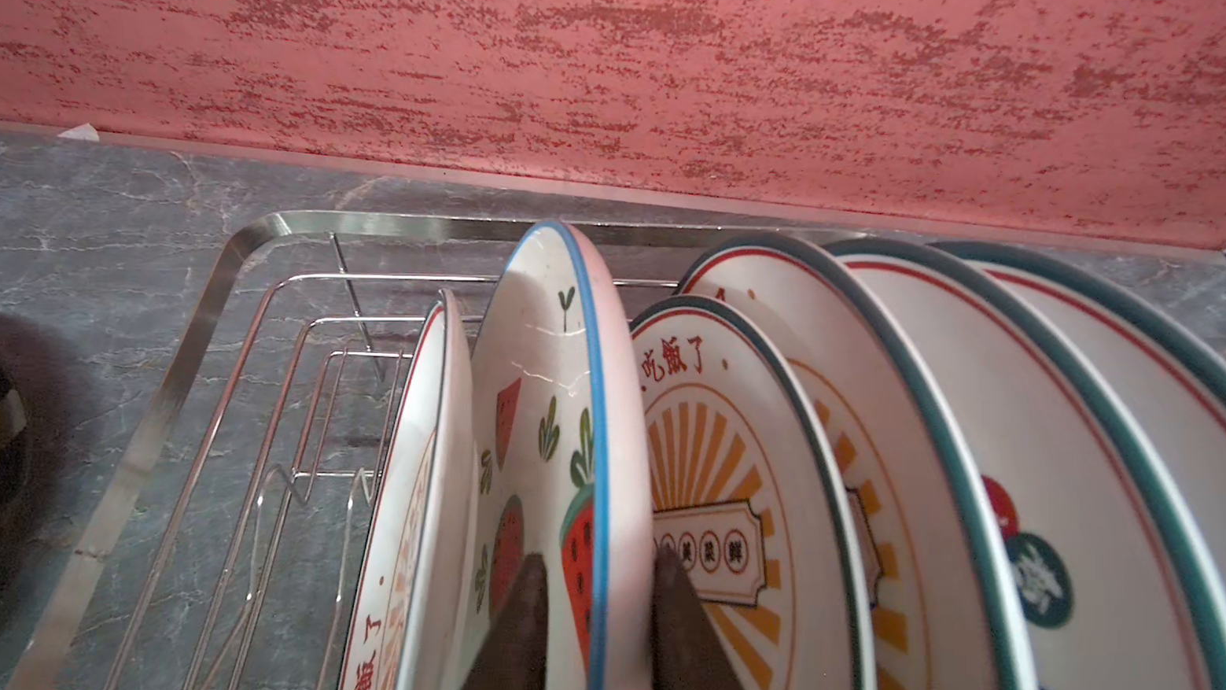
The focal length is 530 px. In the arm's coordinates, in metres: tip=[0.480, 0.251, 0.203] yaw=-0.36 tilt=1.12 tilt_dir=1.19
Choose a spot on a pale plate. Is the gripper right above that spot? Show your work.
Pale plate: pixel (749, 498)
Going straight down, the gripper lands at: (584, 586)
Offset right in the picture: about 0.049 m
Offset up in the picture: about 0.029 m
Picture right, in the arm's axes = (cos(yaw), sin(yaw)) = (cos(-0.36), sin(-0.36)) = (0.936, -0.352)
Picture up, in the arm's axes = (-sin(yaw), cos(yaw)) = (0.352, 0.936)
Move = offset right * picture right + offset up * picture up = 0.049 * (0.936, -0.352) + 0.029 * (0.352, 0.936) = (0.056, 0.010) m
Target = tip + move = (0.480, 0.251) + (0.056, 0.010) = (0.536, 0.261) m
Length of the move = sqrt(0.056^2 + 0.010^2) = 0.057 m
Lined up (within 0.02 m)? 0.057 >= 0.02, so no
